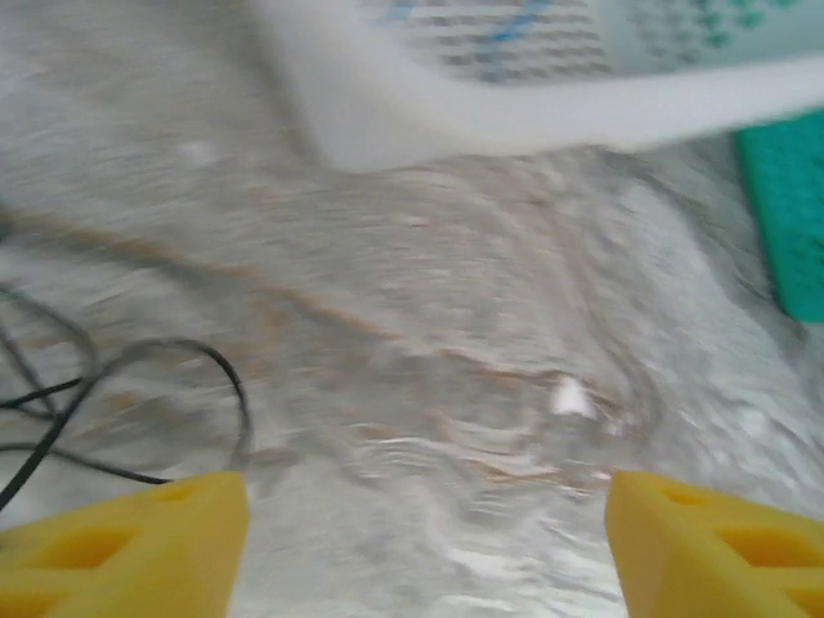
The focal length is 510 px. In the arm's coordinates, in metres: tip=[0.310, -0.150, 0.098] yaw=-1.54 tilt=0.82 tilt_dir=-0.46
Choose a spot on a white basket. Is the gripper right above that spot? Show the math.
White basket: at (407, 83)
Spot straight below the gripper: (307, 473)
Error right in the picture ≈ -0.014 m (as if seen from straight overhead; perspective puts the point's pixel right of the landing spot)
Error up in the picture ≈ 0.070 m
Picture right, in the arm's axes = (cos(yaw), sin(yaw)) = (cos(-1.54), sin(-1.54)) = (0.031, -1.000)
Picture up, in the arm's axes = (-sin(yaw), cos(yaw)) = (1.000, 0.031)
Move = error right × picture right + error up × picture up = -0.014 × (0.031, -1.000) + 0.070 × (1.000, 0.031) = (0.070, 0.016) m
Target = tip + move = (0.310, -0.150) + (0.070, 0.016) = (0.380, -0.134) m
Length of the move = √(0.070² + 0.016²) = 0.072 m
Lined up (within 0.02 m)? 0.072 ≥ 0.02, so no
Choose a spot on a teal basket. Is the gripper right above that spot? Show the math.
Teal basket: at (782, 153)
Spot straight below the gripper: (307, 473)
Error right in the picture ≈ 0.260 m
Error up in the picture ≈ 0.173 m
Picture right, in the arm's axes = (cos(yaw), sin(yaw)) = (cos(-1.54), sin(-1.54)) = (0.031, -1.000)
Picture up, in the arm's axes = (-sin(yaw), cos(yaw)) = (1.000, 0.031)
Move = error right × picture right + error up × picture up = 0.260 × (0.031, -1.000) + 0.173 × (1.000, 0.031) = (0.181, -0.255) m
Target = tip + move = (0.310, -0.150) + (0.181, -0.255) = (0.491, -0.405) m
Length of the move = √(0.181² + (-0.255)²) = 0.313 m
Lined up (within 0.02 m)? 0.313 ≥ 0.02, so no
